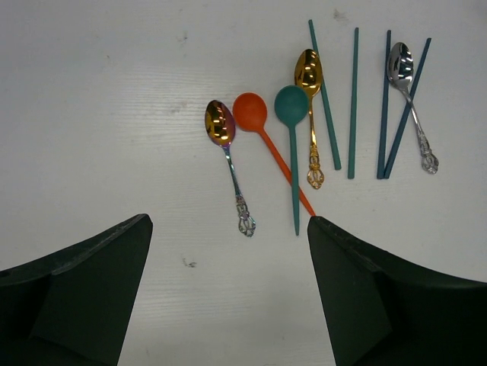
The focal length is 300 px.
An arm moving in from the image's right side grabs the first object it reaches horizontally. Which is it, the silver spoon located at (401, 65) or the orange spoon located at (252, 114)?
the silver spoon

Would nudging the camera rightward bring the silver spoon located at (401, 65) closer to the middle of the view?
yes

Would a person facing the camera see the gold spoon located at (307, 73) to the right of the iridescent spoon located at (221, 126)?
no

